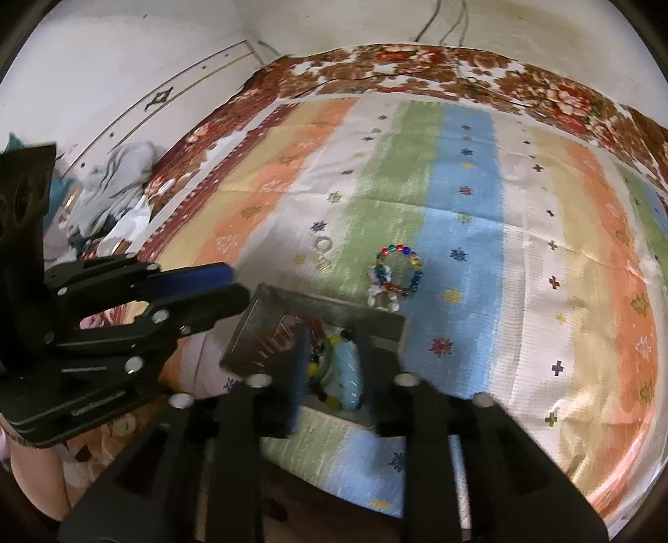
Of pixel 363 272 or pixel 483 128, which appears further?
pixel 483 128

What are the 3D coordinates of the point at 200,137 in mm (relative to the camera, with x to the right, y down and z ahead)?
(-439, -438, 677)

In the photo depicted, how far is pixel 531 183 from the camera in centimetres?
31.5

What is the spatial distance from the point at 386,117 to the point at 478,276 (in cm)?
42.5

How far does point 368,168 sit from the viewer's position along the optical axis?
1.323ft

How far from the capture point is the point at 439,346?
235mm

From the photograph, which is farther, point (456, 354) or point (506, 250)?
point (506, 250)

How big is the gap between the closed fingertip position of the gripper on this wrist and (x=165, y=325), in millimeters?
83

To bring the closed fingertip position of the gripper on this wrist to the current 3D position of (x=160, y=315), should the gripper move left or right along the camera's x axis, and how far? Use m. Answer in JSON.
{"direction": "left", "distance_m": 0.076}

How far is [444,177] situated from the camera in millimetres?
358

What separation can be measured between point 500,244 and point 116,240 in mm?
721

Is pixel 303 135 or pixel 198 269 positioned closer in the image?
pixel 198 269

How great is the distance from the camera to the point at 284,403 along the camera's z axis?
0.239 ft

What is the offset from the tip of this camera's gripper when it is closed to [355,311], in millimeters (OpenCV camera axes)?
(17, -2, 86)

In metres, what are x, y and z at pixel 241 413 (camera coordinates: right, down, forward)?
(-0.027, 0.042, 0.063)

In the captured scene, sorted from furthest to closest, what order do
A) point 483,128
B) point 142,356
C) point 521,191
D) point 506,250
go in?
point 483,128 > point 521,191 > point 506,250 > point 142,356

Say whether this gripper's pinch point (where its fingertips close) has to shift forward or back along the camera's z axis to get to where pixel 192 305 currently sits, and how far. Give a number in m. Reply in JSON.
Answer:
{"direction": "back", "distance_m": 0.025}

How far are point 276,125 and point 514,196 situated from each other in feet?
1.889

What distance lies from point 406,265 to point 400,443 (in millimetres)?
198

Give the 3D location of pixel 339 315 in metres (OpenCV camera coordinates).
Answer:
(0.005, 0.041, 0.231)

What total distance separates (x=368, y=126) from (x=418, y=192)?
0.244m

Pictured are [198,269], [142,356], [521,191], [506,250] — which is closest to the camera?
[142,356]

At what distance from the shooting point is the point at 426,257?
0.295m

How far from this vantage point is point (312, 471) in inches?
7.55

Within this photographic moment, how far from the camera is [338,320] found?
0.241 m

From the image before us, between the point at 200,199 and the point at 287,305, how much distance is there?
36.5 cm

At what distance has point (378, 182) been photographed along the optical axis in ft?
1.248
